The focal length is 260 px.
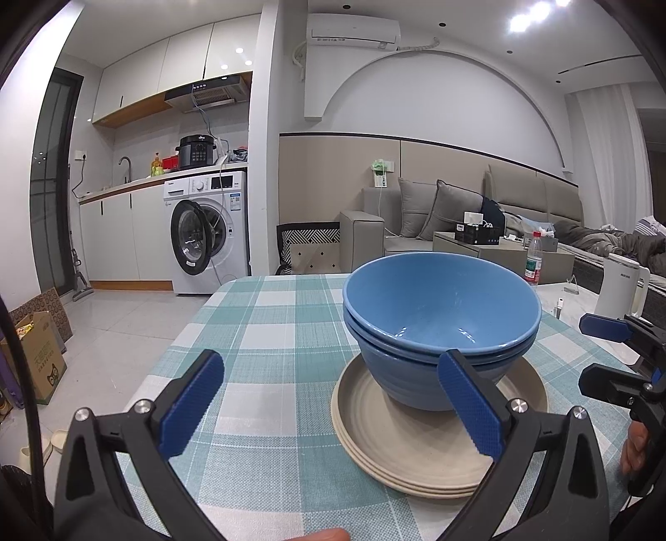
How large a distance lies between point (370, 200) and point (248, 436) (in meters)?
1.967

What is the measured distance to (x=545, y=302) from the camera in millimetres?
644

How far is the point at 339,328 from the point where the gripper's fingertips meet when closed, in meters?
0.259

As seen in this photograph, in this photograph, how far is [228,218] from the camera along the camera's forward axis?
59.56 inches

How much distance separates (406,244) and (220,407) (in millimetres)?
1538

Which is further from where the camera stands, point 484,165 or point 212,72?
point 484,165

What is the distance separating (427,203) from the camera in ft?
5.836

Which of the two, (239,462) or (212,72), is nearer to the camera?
(239,462)

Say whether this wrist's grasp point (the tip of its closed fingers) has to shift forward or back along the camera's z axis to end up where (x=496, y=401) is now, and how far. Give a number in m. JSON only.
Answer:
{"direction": "back", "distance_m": 0.060}

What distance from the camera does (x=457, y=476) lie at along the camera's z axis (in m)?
0.125

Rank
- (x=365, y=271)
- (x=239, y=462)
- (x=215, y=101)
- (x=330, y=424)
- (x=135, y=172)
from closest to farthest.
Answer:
1. (x=239, y=462)
2. (x=330, y=424)
3. (x=365, y=271)
4. (x=215, y=101)
5. (x=135, y=172)

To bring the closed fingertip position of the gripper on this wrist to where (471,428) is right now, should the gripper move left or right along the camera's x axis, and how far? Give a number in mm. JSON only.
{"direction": "right", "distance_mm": 55}

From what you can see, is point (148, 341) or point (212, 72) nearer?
point (148, 341)

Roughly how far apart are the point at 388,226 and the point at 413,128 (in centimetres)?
96.3

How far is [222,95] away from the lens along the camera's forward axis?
5.319 feet

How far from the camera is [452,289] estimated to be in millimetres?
255

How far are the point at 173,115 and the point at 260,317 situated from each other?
2498 mm

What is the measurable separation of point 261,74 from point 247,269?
4.473 feet

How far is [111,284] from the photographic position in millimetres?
1667

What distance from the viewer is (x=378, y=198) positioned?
6.380ft

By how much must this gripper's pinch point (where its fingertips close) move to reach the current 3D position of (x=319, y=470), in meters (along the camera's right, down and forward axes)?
(-0.009, 0.113, 0.023)

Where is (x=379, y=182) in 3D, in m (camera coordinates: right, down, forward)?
(0.400, -0.779, 1.980)

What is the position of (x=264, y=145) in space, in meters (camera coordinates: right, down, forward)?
(-0.421, -0.830, 1.434)

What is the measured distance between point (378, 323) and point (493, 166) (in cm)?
252.7

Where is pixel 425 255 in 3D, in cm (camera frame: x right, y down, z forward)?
(10.3, -2.3, 26.8)

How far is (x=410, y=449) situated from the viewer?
6.38 inches

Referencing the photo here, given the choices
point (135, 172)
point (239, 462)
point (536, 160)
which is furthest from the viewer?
point (536, 160)
